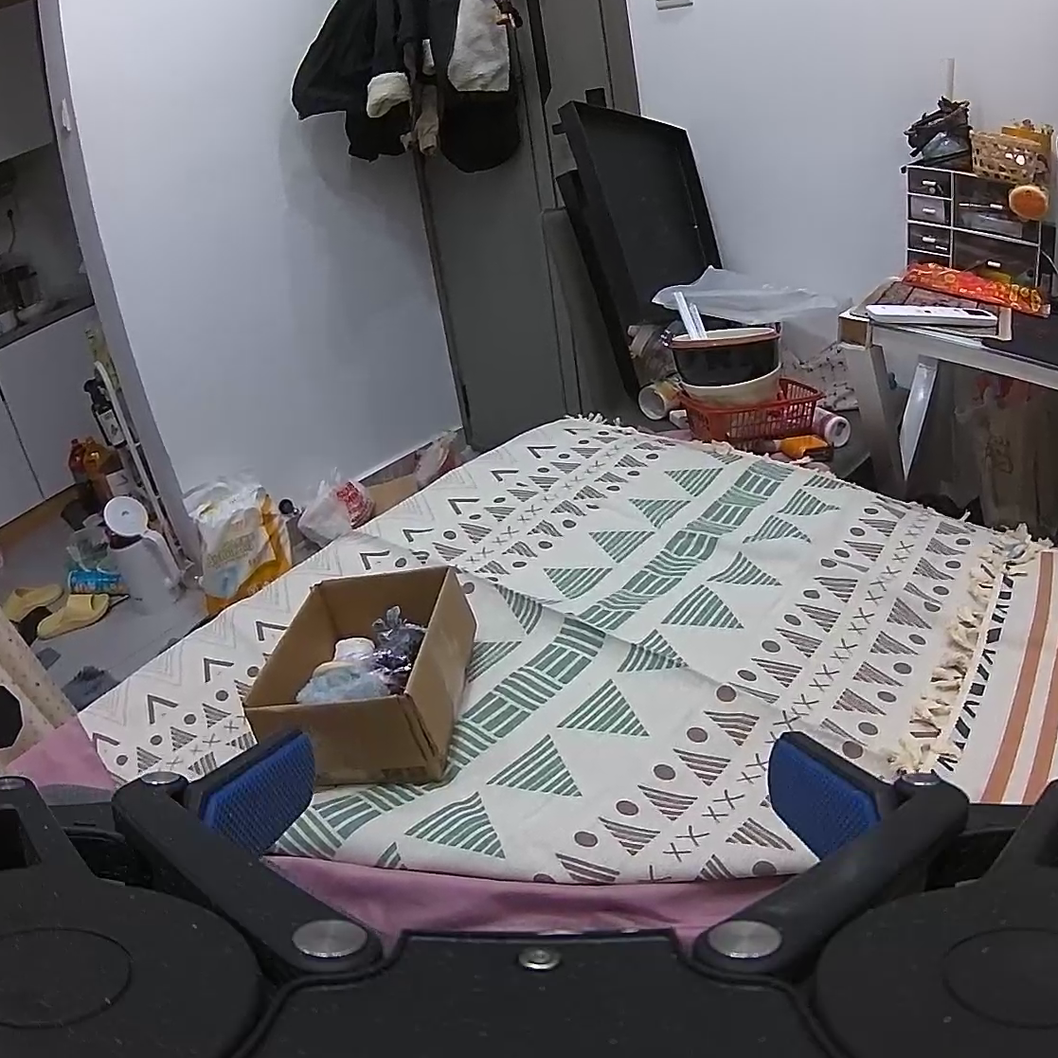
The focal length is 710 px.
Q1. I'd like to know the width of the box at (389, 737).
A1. About 18.9 centimetres across.

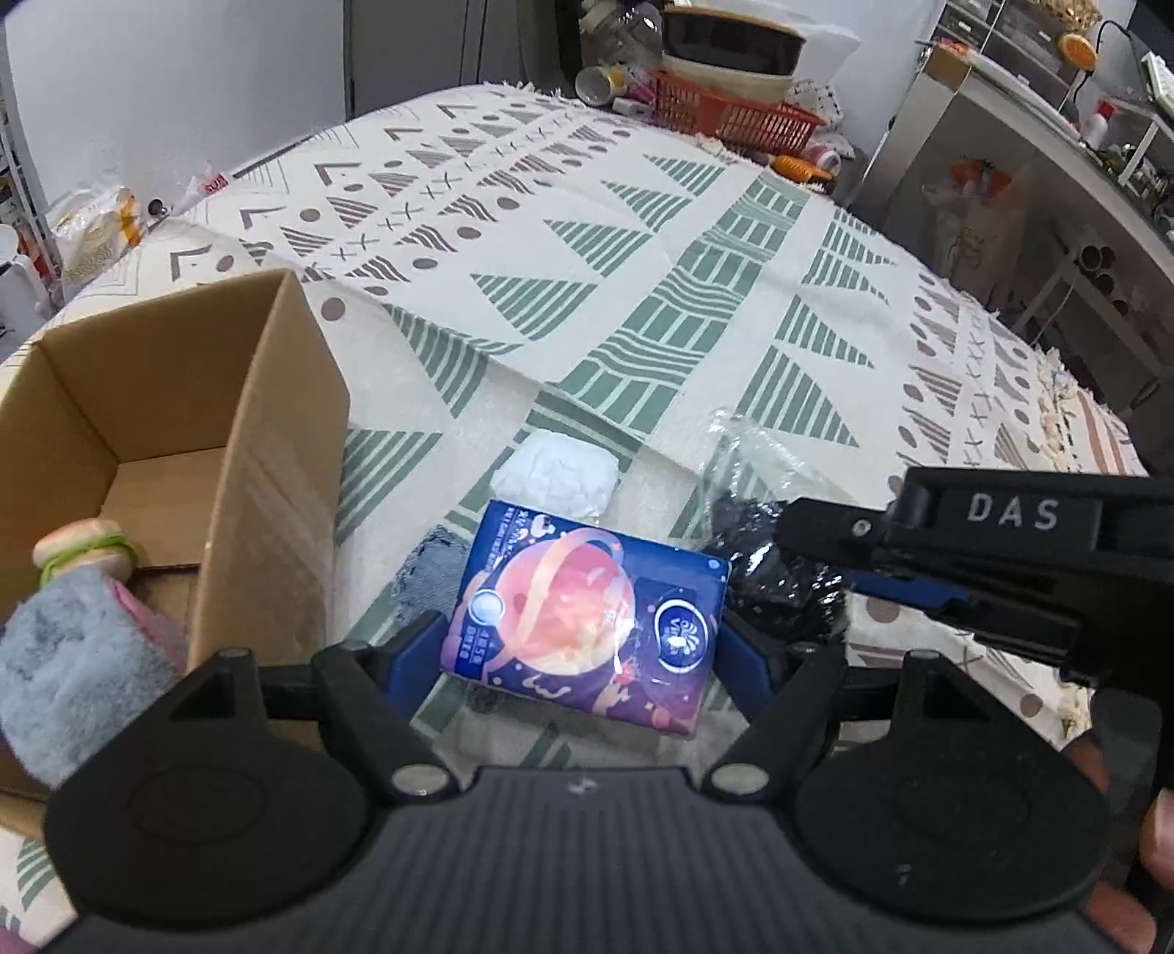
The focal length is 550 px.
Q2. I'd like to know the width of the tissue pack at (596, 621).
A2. About 4.5 centimetres across.

